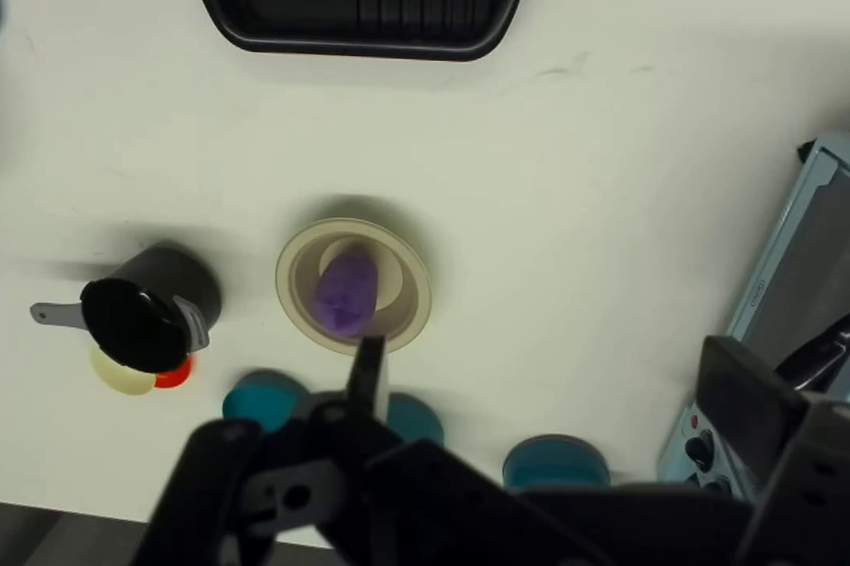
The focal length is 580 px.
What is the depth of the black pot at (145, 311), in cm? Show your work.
Real span ≈ 11.1 cm
Edge pixels: (112, 274), (161, 372)
Apparent span = √((161 - 112)² + (372 - 274)²) = 110 px
Distance = focal length · real span / apparent span = 580 · 11.1 / 110 = 58.5 cm
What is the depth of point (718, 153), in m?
0.481
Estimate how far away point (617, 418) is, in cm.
64.4
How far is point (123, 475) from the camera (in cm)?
83.0
